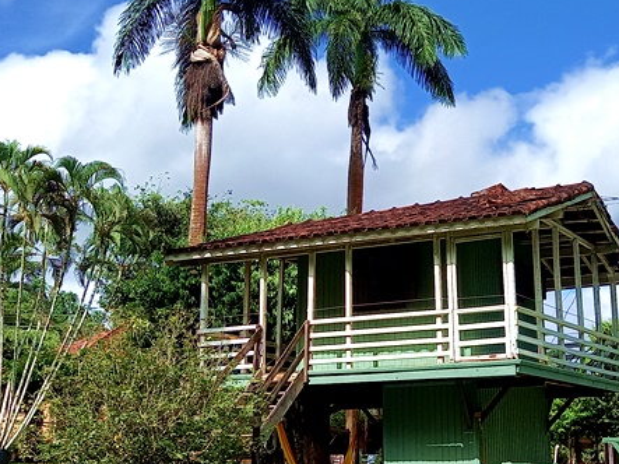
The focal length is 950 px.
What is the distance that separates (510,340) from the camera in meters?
16.1

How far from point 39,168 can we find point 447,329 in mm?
12650

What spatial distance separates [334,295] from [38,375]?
15033mm

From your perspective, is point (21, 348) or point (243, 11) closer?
point (243, 11)

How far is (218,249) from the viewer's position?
19.8 m

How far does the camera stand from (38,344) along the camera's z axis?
89.9 feet

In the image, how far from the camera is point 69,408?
37.9 feet

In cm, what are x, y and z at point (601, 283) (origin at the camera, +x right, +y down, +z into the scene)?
(718, 126, 2292)

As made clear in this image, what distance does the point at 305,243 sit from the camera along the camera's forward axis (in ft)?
61.1

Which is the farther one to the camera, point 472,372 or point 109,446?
point 472,372

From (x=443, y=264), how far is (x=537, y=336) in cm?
234

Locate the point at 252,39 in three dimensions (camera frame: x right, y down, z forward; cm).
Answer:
(-169, -579, 2897)

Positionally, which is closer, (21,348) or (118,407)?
(118,407)

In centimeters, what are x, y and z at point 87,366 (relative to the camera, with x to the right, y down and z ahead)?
(-267, 163, 1196)

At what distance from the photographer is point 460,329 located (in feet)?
54.8

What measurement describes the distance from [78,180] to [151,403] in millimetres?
15408

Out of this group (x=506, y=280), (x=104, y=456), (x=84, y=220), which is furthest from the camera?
(x=84, y=220)

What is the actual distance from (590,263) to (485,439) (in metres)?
5.37

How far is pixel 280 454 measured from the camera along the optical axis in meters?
32.9

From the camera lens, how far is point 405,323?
19.4 meters

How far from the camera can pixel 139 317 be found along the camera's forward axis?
28537mm

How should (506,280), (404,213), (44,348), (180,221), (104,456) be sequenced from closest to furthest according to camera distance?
(104,456), (506,280), (404,213), (44,348), (180,221)

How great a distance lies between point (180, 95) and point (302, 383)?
1364 centimetres
